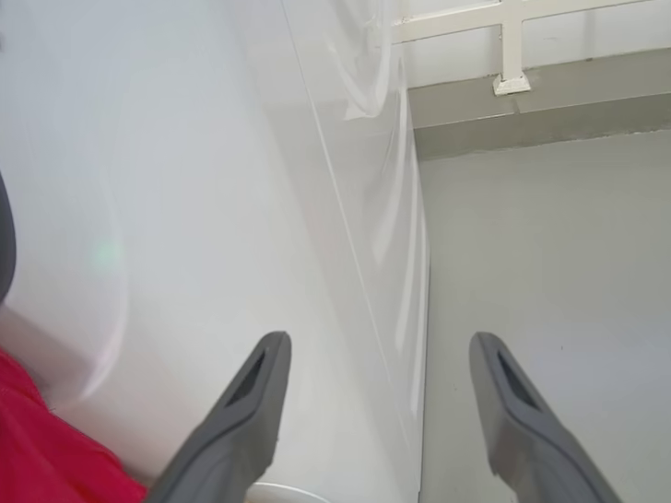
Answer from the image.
- What's the distance from my viewpoint to the white rail at (513, 14) (centimetres)?
- 77 centimeters
- What's the distance from my viewpoint to the surface at (649, 141) (centimetres)?
- 74 centimeters
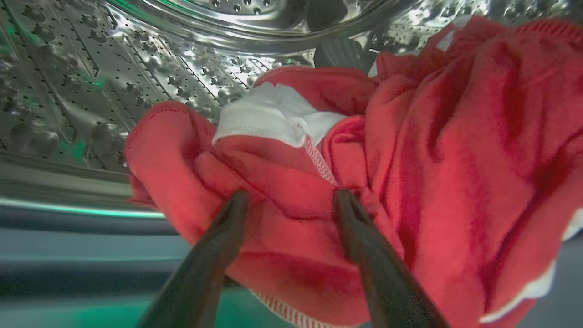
- What's the distance from my viewpoint to the surface at (43, 177) (centimetres)?
- 11 centimeters
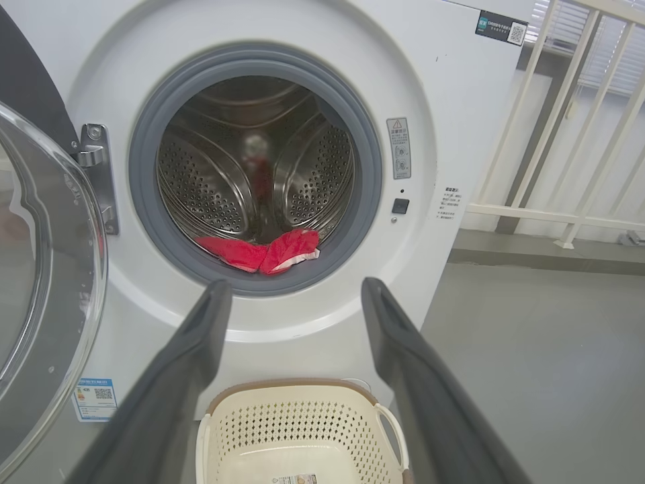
- What's the distance from my viewpoint to the surface at (576, 108) (centimetres)?
- 128 centimeters
